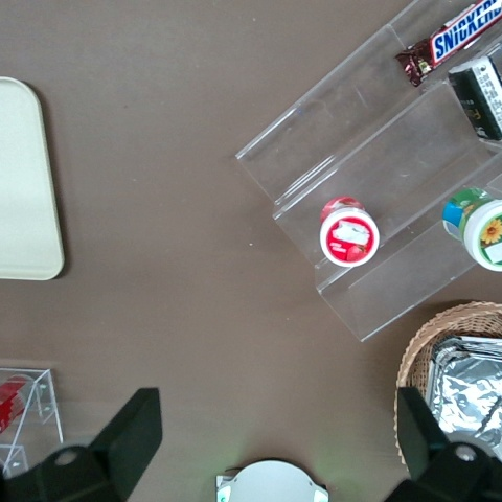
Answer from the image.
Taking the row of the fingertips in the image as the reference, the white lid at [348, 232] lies above it.
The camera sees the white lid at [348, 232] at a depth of 37.3 cm.
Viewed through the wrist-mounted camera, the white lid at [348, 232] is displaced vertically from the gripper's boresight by 4.2 cm up.
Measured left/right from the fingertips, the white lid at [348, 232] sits 4.8 cm right.
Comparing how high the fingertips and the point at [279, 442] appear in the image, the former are higher.
